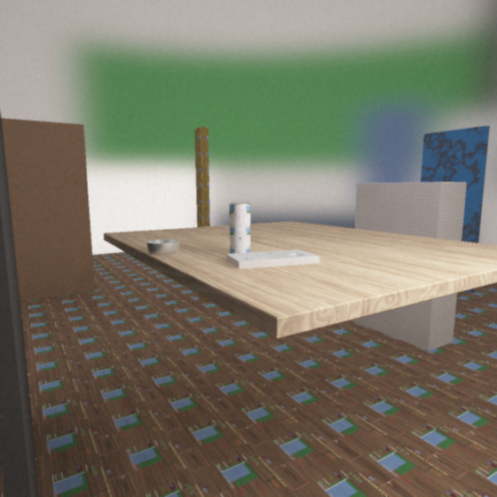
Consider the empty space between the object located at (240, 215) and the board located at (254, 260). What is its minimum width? about 40 millimeters
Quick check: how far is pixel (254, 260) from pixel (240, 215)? about 165 millimeters
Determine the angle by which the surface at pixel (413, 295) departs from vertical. about 0 deg
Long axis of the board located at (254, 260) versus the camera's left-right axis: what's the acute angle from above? about 19 deg
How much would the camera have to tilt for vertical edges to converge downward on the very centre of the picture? about 81 deg
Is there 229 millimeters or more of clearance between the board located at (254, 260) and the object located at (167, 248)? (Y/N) N
